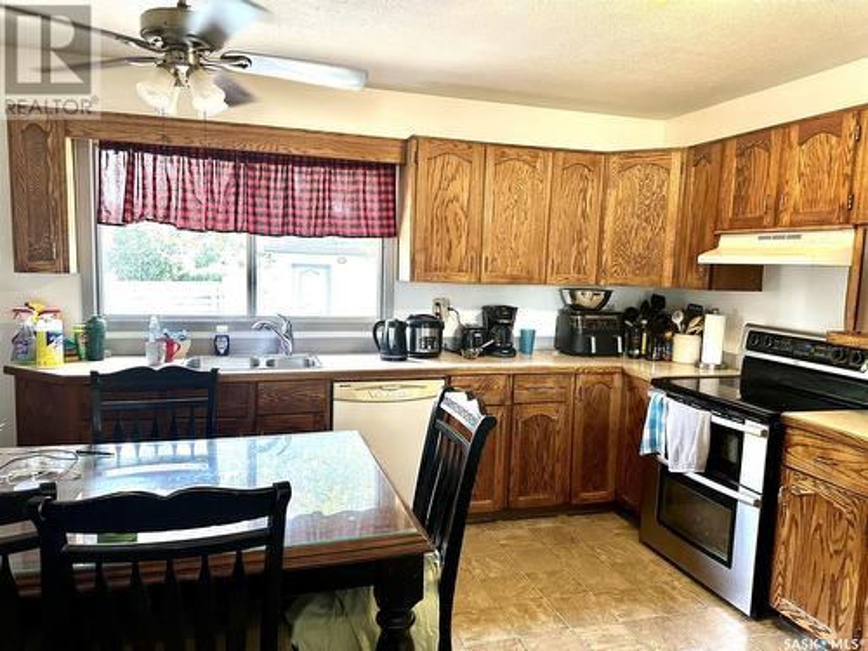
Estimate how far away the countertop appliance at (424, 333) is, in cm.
344.1
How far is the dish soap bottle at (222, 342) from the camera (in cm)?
338.3
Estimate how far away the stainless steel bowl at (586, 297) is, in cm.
382.6
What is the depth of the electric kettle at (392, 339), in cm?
338.5
